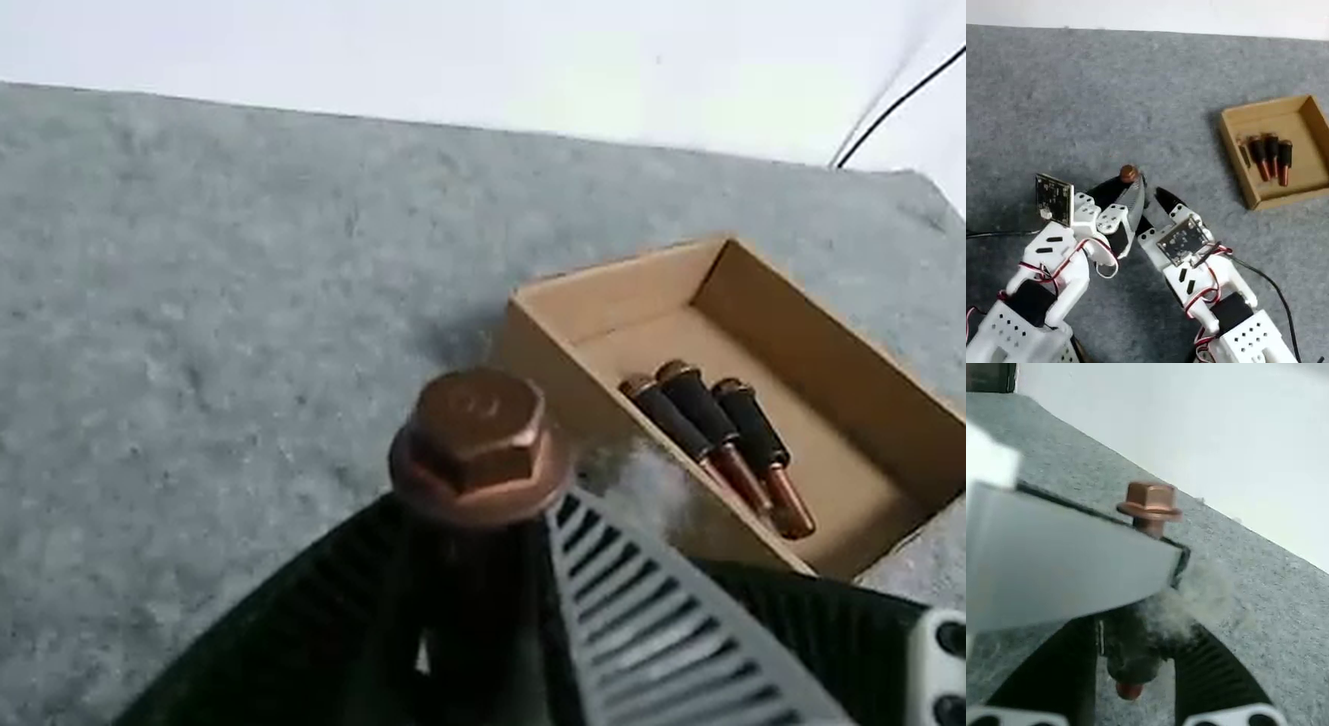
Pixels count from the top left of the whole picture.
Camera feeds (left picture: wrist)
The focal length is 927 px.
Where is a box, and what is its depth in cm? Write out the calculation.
Position in the image: (612, 273)
Edges: (559, 275), (902, 541)
Apparent span = √((902 − 559)² + (541 − 275)²) = 434 px
True span ≈ 18.3 cm
Distance from the camera = focal length × true span / apparent span = 927 × 18.3 / 434 = 39.1 cm
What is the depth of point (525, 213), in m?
0.47
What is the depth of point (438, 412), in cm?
11.5
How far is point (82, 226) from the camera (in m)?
0.34
